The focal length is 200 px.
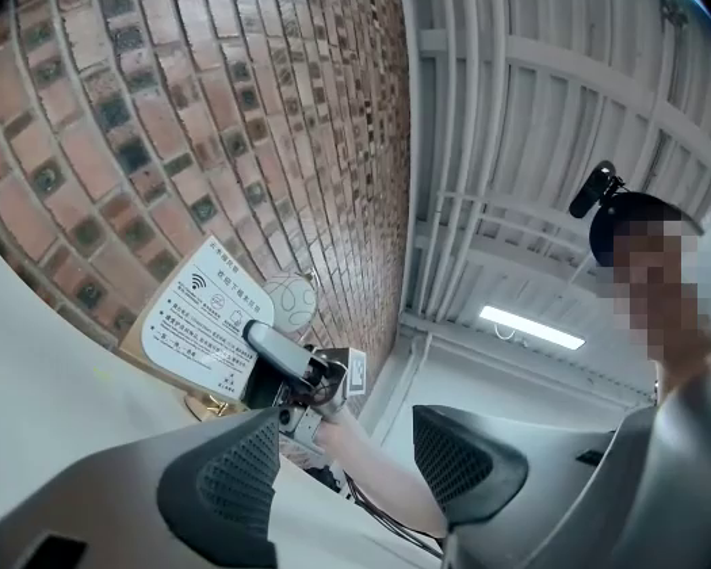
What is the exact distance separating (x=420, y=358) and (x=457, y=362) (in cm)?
60.1

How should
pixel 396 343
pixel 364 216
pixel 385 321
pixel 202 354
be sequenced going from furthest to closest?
pixel 396 343 > pixel 385 321 > pixel 364 216 > pixel 202 354

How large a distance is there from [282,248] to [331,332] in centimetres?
54.6

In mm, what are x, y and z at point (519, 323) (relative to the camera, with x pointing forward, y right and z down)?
(1768, 1685, 360)

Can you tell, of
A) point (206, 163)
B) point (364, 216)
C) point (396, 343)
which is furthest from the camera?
point (396, 343)

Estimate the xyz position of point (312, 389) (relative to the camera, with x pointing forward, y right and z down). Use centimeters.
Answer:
(22.3, -5.2, 12.6)

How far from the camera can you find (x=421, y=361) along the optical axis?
2813mm

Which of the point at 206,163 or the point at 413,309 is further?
the point at 413,309

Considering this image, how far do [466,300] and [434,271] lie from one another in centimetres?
95.6

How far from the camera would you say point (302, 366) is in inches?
8.22

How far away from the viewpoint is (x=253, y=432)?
6.0 cm

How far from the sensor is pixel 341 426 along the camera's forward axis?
0.24 meters

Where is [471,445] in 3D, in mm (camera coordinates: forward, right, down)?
(49, 38, 50)

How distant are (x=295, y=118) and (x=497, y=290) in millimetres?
2737

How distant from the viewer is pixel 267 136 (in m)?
0.38

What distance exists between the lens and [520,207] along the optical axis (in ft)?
4.50

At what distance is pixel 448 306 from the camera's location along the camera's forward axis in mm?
2952

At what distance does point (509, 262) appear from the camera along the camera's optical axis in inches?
68.84

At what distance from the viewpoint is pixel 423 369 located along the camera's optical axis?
2.84 meters

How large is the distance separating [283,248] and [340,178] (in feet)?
1.09

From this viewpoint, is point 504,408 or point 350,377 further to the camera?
point 504,408

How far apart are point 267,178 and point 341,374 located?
1.459 feet

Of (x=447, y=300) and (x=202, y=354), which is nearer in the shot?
(x=202, y=354)
